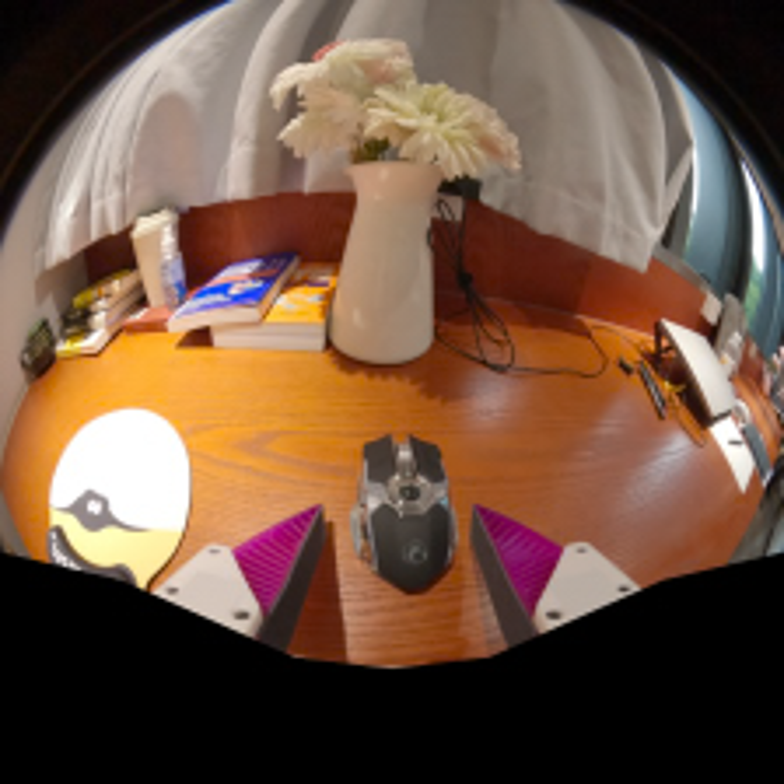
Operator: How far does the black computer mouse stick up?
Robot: 36 millimeters.
